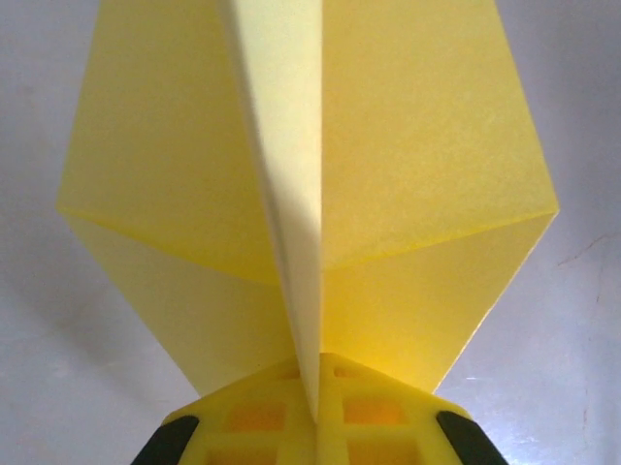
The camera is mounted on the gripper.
**Question:** What depth does the camera see point [63, 266] at, in cm? Return JSON.
**Answer:** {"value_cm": 9.8}

**Question:** Would you say point [564, 201] is behind point [93, 379], depth-wise, from the camera's view? Return JSON.
**Answer:** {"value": true}

**Question:** I'd like to know the distance between point [550, 275] and point [564, 201]. (Unit: cm) Return JSON.
**Answer:** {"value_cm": 3.6}

**Question:** Relative to point [171, 372], how far back does point [544, 323] sit, in cm? Return JSON.
**Answer:** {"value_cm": 7.1}

**Question:** What distance is there between point [544, 323] and point [171, 372], in cm? Return JSON.
**Answer:** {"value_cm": 17.3}

**Question:** Find the distance between point [341, 415] and the camera. (Unit: cm) Return JSON.
**Answer:** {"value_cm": 6.4}

**Question:** Does point [550, 275] fall at a range of less than 13 centimeters from the camera? Return JSON.
**Answer:** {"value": false}

